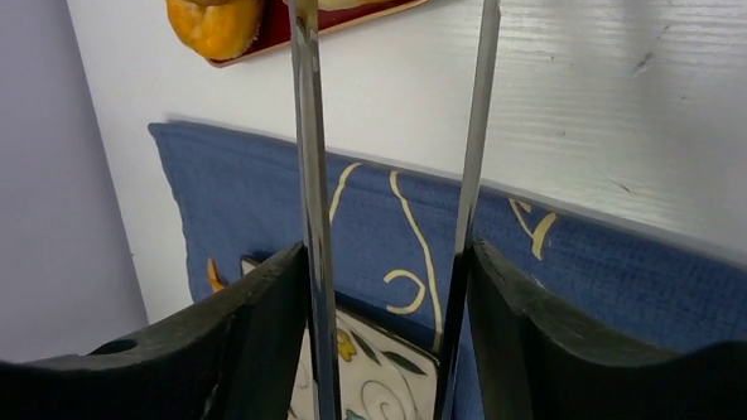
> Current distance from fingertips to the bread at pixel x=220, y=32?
The fingertips are 0.219m from the bread at pixel x=220, y=32.
